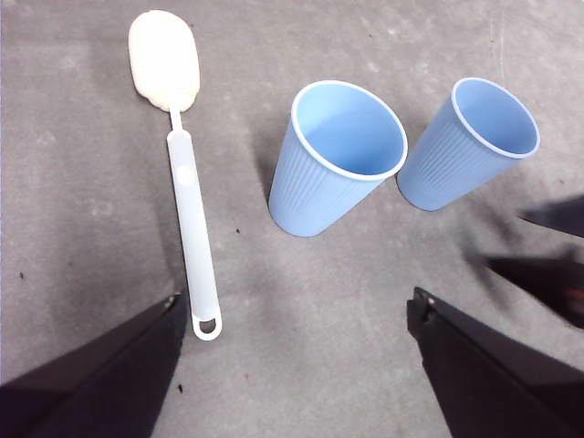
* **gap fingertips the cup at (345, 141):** 214 mm
